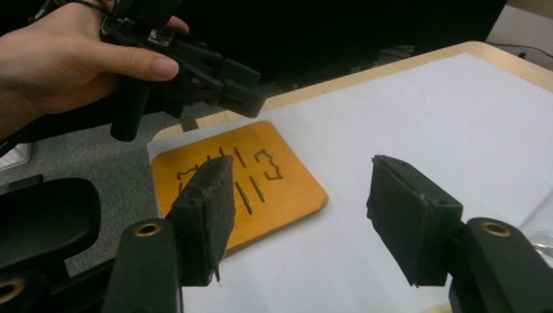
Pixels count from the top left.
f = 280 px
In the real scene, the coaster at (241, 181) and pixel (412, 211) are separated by 9 inches, point to point.
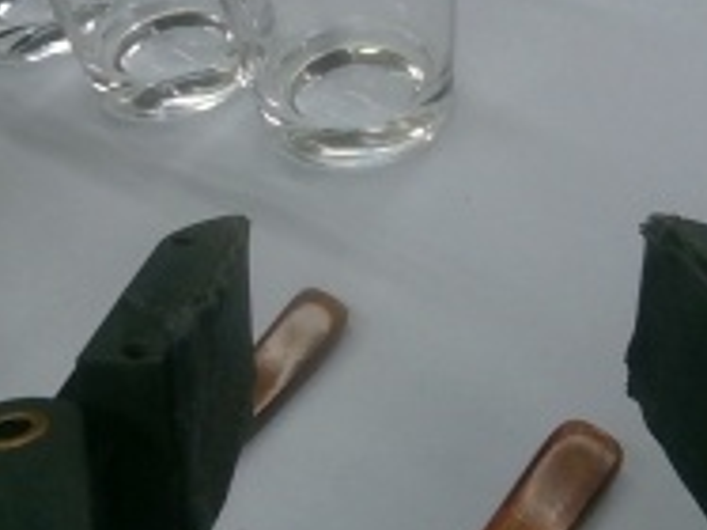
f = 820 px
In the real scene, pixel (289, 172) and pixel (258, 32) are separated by 2 inches, point to point.
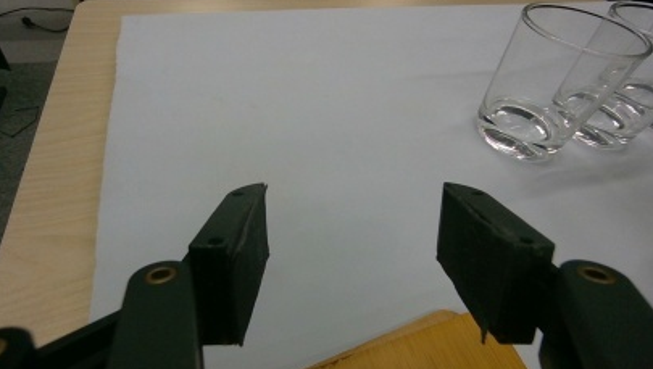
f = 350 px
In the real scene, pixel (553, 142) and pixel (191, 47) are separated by 12 inches, point to point.
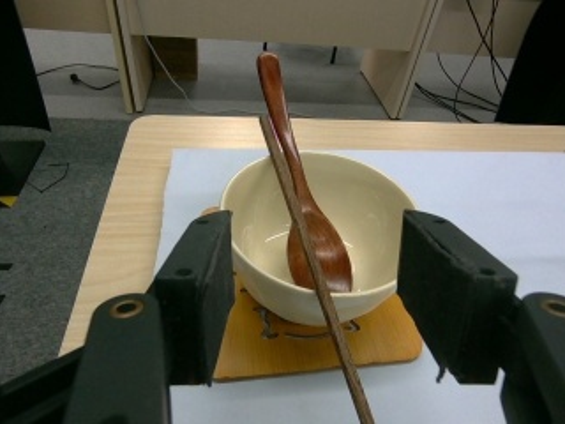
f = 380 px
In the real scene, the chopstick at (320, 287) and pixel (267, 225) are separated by 4 inches, point to point.
